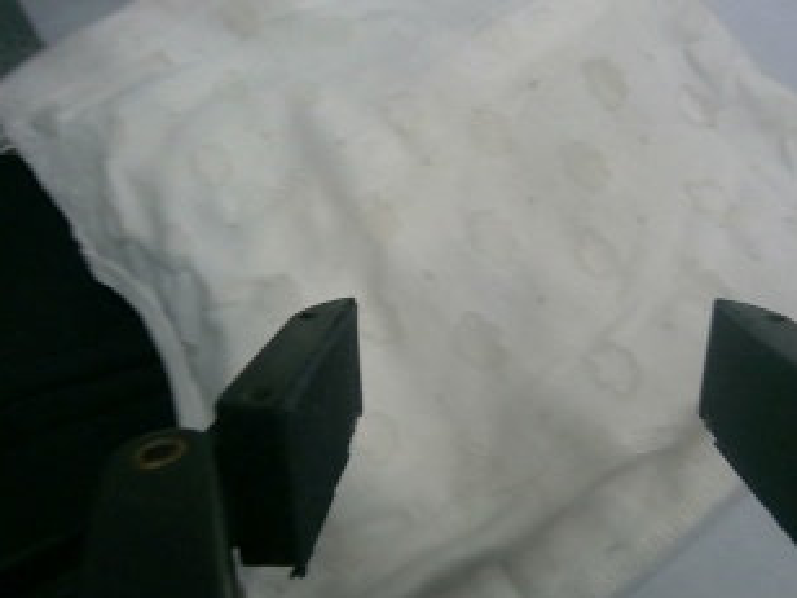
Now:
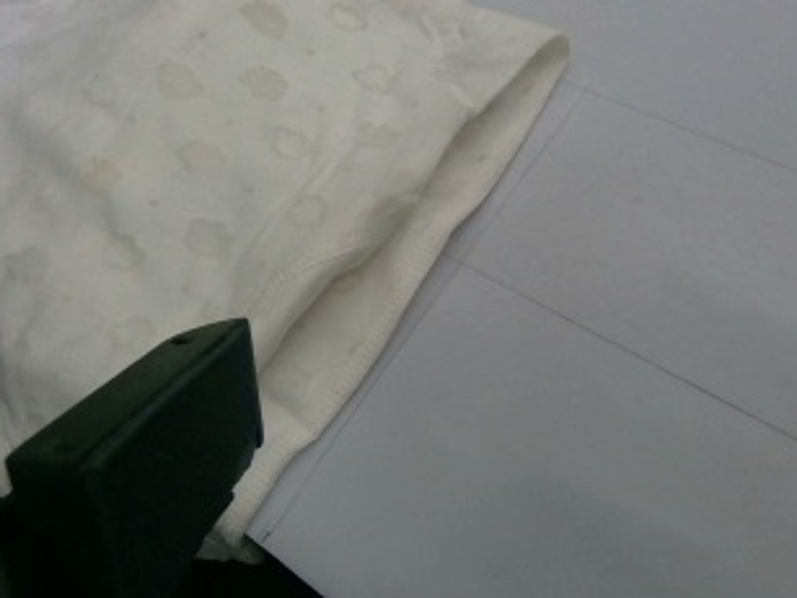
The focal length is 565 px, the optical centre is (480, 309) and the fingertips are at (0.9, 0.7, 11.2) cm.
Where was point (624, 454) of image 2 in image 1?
out of view
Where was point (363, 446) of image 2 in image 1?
out of view
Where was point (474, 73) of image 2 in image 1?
out of view
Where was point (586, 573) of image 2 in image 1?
out of view
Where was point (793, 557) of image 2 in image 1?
out of view
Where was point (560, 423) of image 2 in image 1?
out of view
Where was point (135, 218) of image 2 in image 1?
[404, 287]
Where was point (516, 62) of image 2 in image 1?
out of view
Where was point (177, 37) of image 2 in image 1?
[504, 79]
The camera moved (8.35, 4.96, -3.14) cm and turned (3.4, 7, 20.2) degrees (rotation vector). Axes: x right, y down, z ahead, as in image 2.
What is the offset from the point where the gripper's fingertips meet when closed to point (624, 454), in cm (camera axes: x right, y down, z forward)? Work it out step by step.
In image 1: out of view, so can't triangulate
Depth ≈ 16.6 cm
Right of the camera = (x - centre x) × depth / focal length = (624 - 480) × 16.6 / 565 = 4.2 cm
Down from the camera = (y - centre y) × depth / focal length = (454 - 309) × 16.6 / 565 = 4.3 cm
Offset = (right, down, depth) - fingertips = (4.2, 4.3, 16.6) - (0.9, 0.7, 11.2) = (3.3, 3.6, 5.4) cm
Between the fingers? no
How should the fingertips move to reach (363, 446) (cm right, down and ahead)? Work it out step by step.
In image 1: out of view, so can't triangulate
Depth ≈ 17.3 cm
Right of the camera = (x - centre x) × depth / focal length = (363 - 480) × 17.3 / 565 = -3.6 cm
Down from the camera = (y - centre y) × depth / focal length = (446 - 309) × 17.3 / 565 = 4.2 cm
Offset = (right, down, depth) - fingertips = (-3.6, 4.2, 17.3) - (0.9, 0.7, 11.2) = (-4.5, 3.5, 6.1) cm
Between the fingers? no
